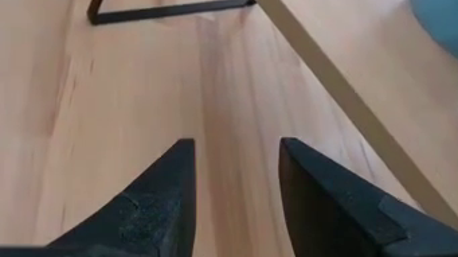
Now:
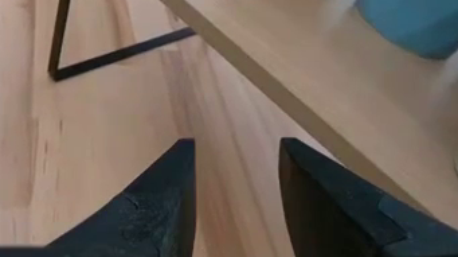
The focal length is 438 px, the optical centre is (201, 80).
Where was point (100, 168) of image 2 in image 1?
[122, 117]
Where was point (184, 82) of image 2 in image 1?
[216, 52]
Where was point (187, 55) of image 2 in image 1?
[223, 27]
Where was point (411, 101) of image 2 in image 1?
[455, 112]
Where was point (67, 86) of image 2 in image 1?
[103, 32]
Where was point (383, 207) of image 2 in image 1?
on the gripper
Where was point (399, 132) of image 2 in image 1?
[440, 138]
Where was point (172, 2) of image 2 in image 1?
out of view
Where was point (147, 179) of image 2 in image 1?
on the gripper
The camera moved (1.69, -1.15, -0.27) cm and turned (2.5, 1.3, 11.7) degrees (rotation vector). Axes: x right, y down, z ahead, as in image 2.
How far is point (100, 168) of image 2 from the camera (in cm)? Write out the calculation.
Same point in image 1: (122, 117)
Lens distortion: small
With the camera's turn undone = (122, 117) rotated by (-2.5, -1.3, -11.7) degrees = (123, 153)
Parallax in x = 123 - 100 = 23 px
Pixels from centre = 123 - 201 = -78 px
Depth = (focal length · move right - pixels from centre · move ahead) / parallax = (438 · 1.69 - (-78) · (-0.27)) / 23 = (740.22 - 21.06) / 23 = 719.16 / 23 = 31.3 cm
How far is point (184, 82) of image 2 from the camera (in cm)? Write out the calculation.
Same point in image 1: (216, 52)
Lens distortion: small
With the camera's turn undone = (216, 52) rotated by (-2.5, -1.3, -11.7) degrees = (202, 70)
Parallax in x = 202 - 184 = 18 px
Pixels from centre = 202 - 201 = 1 px
Depth = (focal length · move right - pixels from centre · move ahead) / parallax = (438 · 1.69 - 1 · (-0.27)) / 18 = (740.22 - (-0.27)) / 18 = 740.49 / 18 = 41.1 cm
